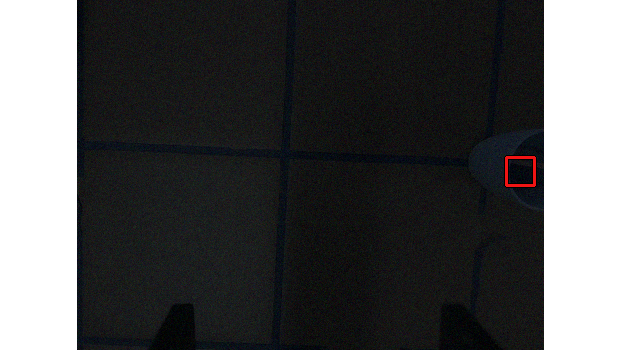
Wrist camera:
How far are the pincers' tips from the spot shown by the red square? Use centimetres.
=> 41.7 centimetres
